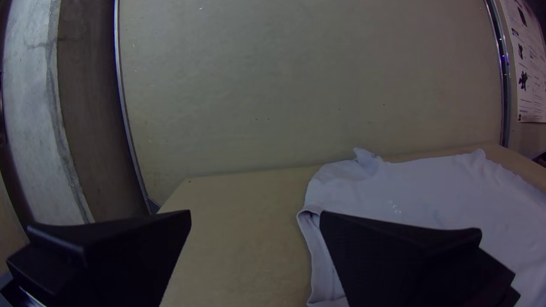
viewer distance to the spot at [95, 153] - 45 cm
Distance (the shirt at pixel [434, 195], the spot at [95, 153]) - 81 cm
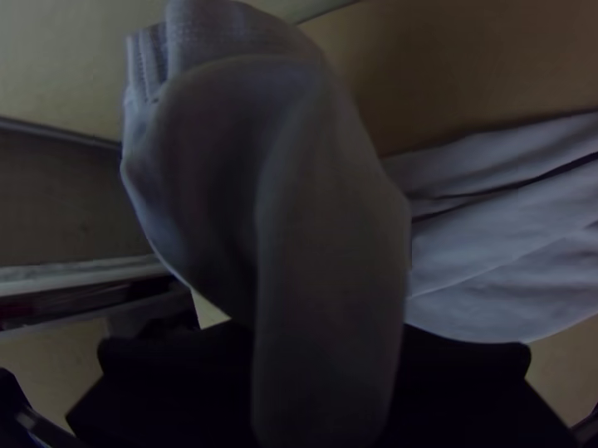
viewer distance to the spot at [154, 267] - 55 cm
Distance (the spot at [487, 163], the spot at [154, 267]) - 59 cm
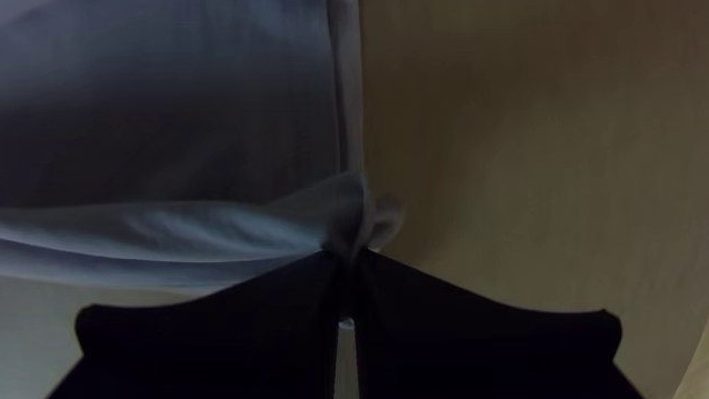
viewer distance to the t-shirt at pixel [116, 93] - 15 cm
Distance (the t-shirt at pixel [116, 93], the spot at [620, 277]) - 30 cm
